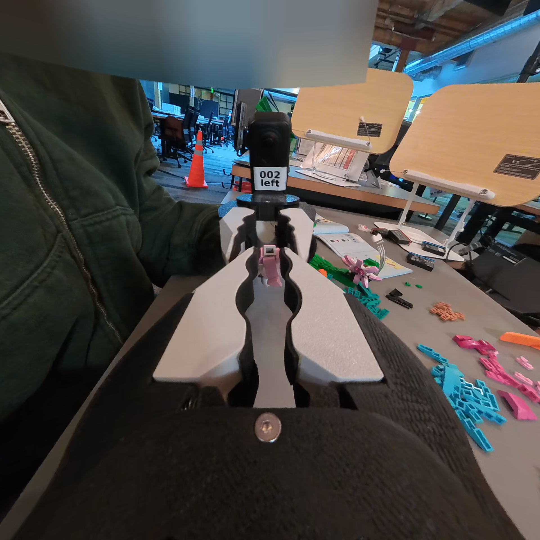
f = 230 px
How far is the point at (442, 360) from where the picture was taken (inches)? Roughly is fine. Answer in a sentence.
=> The estimated depth of the point at (442, 360) from the camera is 11 inches.
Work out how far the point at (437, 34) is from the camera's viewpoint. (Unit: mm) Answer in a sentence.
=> Along the camera's viewing axis, the point at (437, 34) is 4638 millimetres out.
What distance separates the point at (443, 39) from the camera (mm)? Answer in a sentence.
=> Looking through the camera, the point at (443, 39) is about 4695 millimetres away.
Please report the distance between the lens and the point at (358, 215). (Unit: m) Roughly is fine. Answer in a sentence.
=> The point at (358, 215) sits 0.79 metres from the camera.
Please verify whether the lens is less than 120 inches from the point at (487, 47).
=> Nope
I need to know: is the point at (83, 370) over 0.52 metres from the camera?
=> Nope
